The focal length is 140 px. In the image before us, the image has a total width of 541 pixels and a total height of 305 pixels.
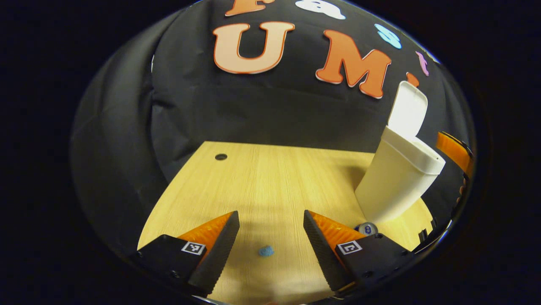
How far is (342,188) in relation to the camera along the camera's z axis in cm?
37.5

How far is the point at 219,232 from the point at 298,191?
0.982ft

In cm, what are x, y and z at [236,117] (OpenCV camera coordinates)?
(-12.8, -16.1, 48.2)

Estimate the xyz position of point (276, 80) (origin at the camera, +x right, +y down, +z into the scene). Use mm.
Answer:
(21, -282, 390)

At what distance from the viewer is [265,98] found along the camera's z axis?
1.426ft

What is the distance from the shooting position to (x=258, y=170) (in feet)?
1.417

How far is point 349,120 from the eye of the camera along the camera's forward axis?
485 millimetres

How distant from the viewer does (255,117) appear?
485 millimetres

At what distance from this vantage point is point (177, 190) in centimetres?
30.1

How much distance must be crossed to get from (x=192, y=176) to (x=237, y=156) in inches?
7.19

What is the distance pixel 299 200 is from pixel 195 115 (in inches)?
19.61

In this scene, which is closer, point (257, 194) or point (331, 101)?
point (257, 194)

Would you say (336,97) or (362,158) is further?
(362,158)

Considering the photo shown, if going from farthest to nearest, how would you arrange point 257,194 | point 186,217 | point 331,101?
point 331,101
point 257,194
point 186,217

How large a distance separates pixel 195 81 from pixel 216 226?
512 mm

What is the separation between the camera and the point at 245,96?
0.428 metres

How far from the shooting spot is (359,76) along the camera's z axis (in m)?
0.346

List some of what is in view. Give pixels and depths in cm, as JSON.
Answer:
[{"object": "desk", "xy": [270, 178], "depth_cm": 40.4}]
